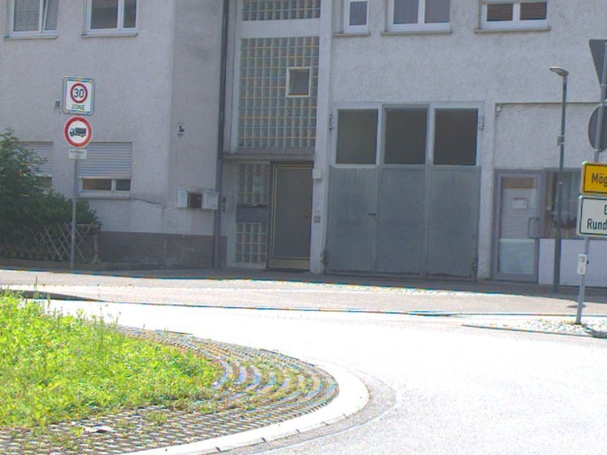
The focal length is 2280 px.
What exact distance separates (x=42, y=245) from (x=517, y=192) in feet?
30.6

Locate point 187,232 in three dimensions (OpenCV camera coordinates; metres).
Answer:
(-2.27, 0.10, 44.54)

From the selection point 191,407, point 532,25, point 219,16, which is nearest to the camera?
point 191,407

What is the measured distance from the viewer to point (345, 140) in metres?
44.6

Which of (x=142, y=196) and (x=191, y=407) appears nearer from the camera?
(x=191, y=407)

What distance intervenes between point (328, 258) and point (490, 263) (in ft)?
11.9

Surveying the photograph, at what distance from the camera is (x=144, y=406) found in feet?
43.5

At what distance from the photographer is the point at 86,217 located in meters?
43.7

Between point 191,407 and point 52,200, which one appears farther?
point 52,200

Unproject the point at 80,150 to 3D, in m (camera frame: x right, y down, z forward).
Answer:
(-4.51, -1.56, 46.17)

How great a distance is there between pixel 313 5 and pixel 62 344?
31.0 m

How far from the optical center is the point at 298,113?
45.4 meters

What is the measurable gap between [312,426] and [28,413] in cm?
172

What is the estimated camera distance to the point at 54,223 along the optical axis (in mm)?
44133

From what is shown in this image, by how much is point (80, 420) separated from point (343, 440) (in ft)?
4.88

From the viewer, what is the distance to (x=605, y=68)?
41317 mm

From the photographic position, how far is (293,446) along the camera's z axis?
12349 mm

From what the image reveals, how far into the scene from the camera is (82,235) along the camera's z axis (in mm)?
43646

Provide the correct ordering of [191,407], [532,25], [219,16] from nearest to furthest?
[191,407]
[532,25]
[219,16]

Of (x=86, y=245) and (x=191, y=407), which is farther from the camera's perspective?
(x=86, y=245)

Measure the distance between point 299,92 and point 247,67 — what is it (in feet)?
4.01

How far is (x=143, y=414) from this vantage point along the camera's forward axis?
1299 centimetres

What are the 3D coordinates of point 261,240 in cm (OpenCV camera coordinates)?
(-85, 27, 4606)
